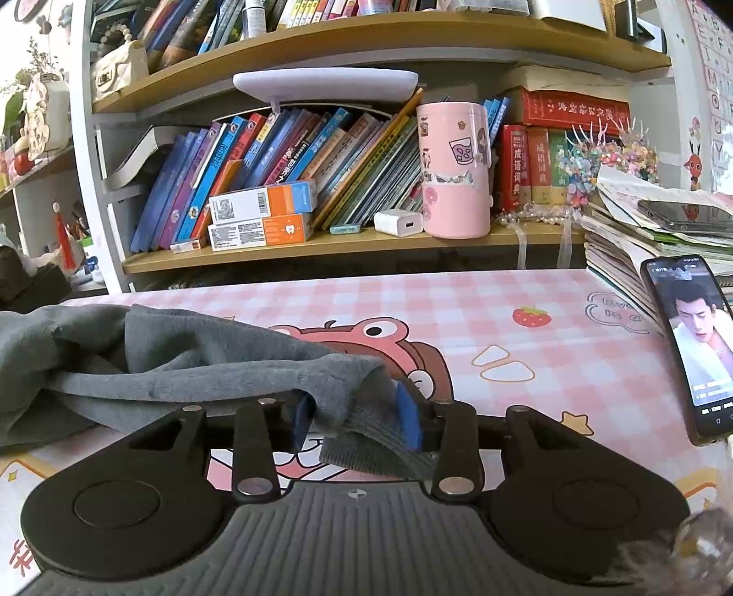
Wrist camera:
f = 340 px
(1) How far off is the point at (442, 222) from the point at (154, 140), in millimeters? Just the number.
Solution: 436
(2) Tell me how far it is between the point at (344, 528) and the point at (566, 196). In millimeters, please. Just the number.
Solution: 515
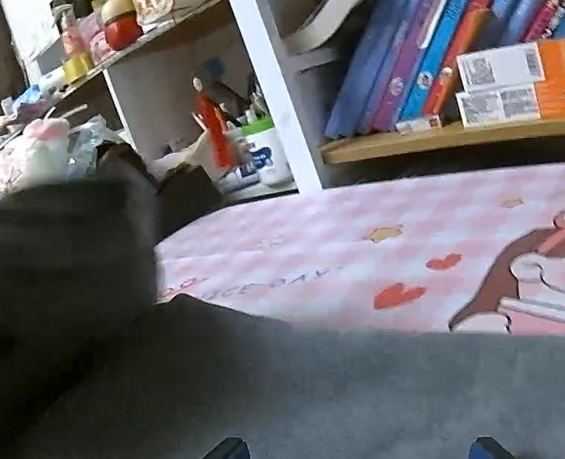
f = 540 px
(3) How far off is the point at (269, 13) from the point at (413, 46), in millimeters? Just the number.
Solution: 177
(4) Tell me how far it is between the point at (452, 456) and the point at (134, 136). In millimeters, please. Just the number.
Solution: 917
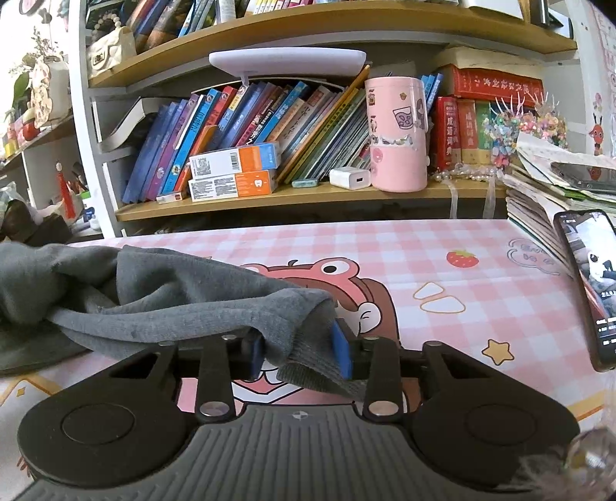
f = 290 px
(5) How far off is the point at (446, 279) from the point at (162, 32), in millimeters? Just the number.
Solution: 605
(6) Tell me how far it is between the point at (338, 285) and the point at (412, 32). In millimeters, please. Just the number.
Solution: 446
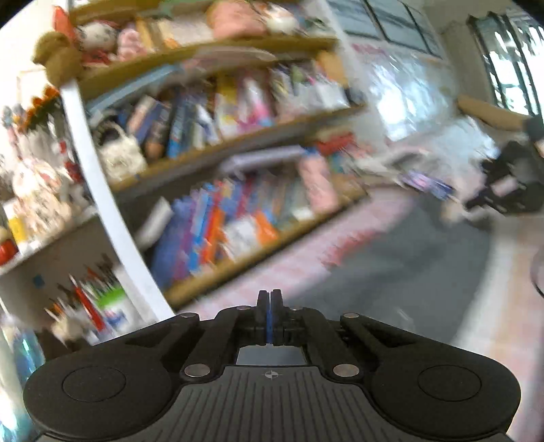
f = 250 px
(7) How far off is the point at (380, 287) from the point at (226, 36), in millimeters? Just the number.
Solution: 718
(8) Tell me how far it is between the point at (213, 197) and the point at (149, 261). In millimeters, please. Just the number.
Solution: 235
